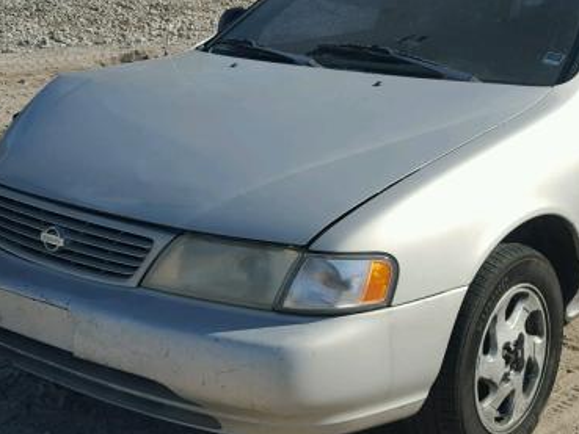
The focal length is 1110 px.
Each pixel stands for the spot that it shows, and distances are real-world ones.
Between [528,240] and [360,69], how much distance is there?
94 cm

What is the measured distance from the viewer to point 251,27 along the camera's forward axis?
4.84 metres

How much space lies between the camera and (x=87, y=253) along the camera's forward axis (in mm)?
3289

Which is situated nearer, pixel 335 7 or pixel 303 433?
pixel 303 433

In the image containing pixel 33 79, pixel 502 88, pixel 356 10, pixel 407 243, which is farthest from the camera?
pixel 33 79

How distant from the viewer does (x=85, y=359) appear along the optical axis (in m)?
3.20

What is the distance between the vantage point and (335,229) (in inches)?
119

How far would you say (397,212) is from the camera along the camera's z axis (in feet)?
10.1

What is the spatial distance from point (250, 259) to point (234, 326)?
7.7 inches

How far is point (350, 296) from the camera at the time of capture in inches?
118

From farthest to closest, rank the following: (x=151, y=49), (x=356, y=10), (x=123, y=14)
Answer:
(x=123, y=14)
(x=151, y=49)
(x=356, y=10)

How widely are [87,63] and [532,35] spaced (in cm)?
903

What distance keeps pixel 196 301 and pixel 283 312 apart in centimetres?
25

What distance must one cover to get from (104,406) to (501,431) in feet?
4.59

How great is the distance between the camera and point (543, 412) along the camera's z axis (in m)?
3.98

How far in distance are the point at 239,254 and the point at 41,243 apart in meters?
0.70

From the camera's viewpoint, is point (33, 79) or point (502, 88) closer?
point (502, 88)

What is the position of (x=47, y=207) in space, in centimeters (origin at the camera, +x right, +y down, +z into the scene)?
(-73, -3, 342)

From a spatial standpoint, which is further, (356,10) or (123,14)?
(123,14)

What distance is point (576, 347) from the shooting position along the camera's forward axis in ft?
15.0

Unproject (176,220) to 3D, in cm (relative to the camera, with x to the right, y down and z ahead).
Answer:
(-32, 1, 314)

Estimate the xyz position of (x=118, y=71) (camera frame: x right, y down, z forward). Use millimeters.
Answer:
(-680, -582, 4483)

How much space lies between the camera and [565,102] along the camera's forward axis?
12.3 feet
